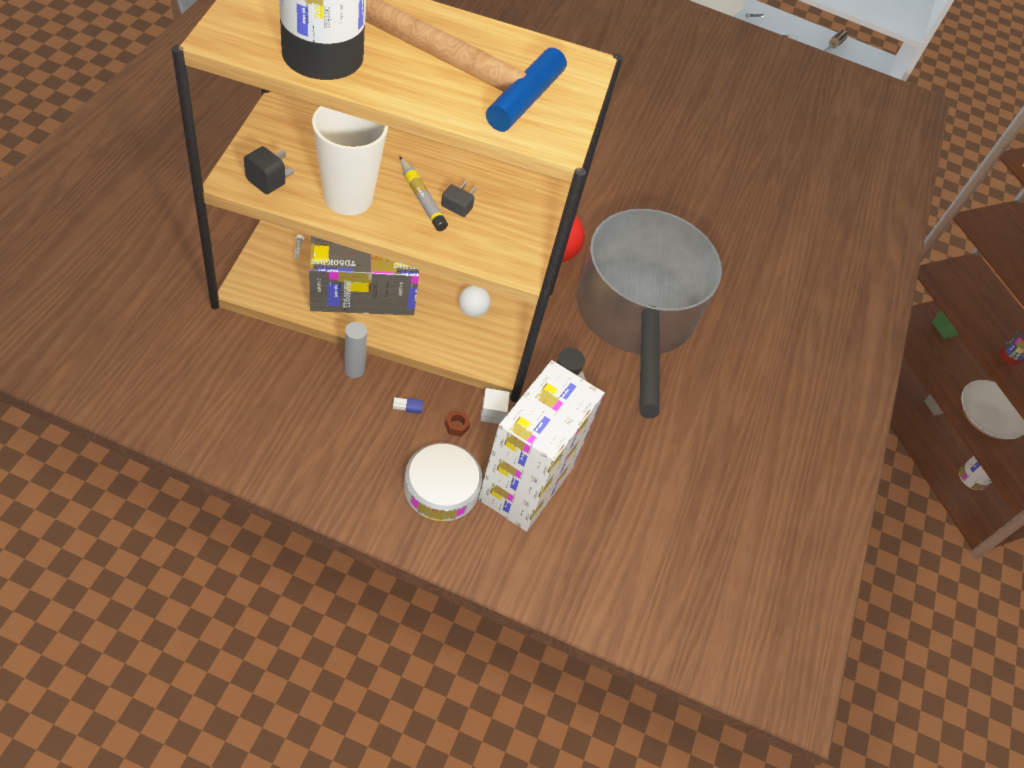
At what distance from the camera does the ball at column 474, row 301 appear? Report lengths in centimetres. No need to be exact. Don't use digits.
one hundred nineteen centimetres
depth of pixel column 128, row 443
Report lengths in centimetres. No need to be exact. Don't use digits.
one hundred seven centimetres
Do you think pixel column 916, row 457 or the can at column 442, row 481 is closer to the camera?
the can at column 442, row 481
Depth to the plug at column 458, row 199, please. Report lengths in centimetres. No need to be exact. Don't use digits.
one hundred five centimetres
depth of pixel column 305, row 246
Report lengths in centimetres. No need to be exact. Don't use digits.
one hundred twenty-four centimetres
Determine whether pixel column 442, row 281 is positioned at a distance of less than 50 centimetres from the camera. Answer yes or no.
no
